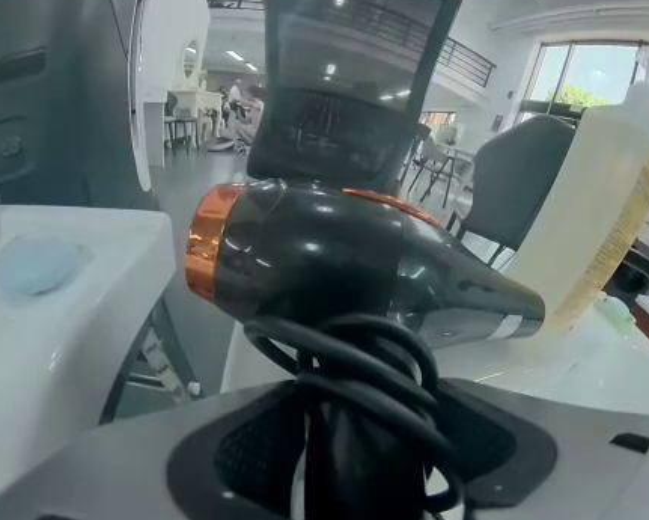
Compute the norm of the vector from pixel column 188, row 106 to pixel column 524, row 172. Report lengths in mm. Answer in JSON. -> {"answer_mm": 3341}
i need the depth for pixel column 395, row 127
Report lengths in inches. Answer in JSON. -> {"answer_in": 21.1}
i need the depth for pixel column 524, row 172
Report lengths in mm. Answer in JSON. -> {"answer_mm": 460}
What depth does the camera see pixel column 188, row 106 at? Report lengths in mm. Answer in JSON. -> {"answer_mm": 2358}
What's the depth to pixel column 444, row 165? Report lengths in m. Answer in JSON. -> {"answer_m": 2.490}
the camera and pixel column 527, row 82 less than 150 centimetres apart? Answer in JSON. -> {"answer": false}
